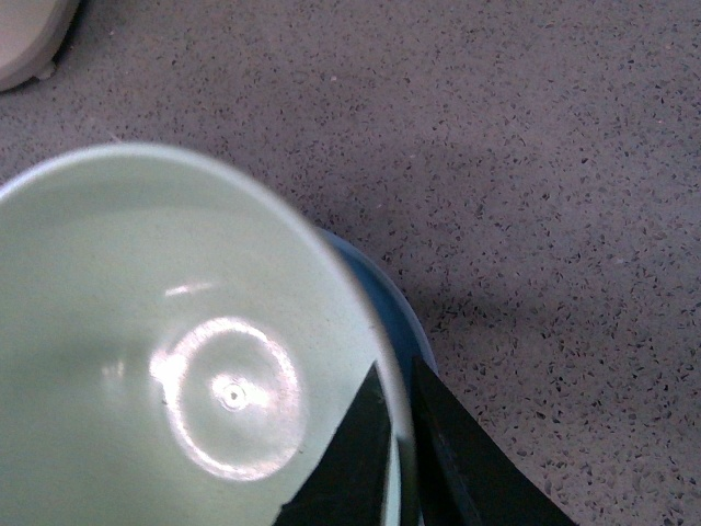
Input: Kindly provide the distance between the spot at pixel (294, 450) and the green bowl at (165, 362). A rough figure will do. Write numbers in words.
Output: Five centimetres.
Input: The green bowl at (165, 362) is less than 10 centimetres from camera, true?
Output: Nope.
Input: The spot at pixel (427, 135) is how far from the camera? A rough figure will do. Write numbers in words.
Output: Twenty centimetres.
Input: Compute the depth of the spot at pixel (180, 441) in camera coordinates. A rough figure will do. Write numbers in words.
Output: Fourteen centimetres.
Input: Find the distance between the spot at pixel (633, 41) and the spot at pixel (427, 135). A rough figure will do. Write numbers in words.
Output: Ten centimetres.
Input: So how far away from us is the spot at pixel (294, 450) in this picture? A rough figure will do. Write numbers in words.
Output: Fourteen centimetres.
Input: Where along the depth axis is the spot at pixel (186, 104), counting from the camera? A rough figure will do. Write numbers in words.
Output: Twenty-two centimetres.
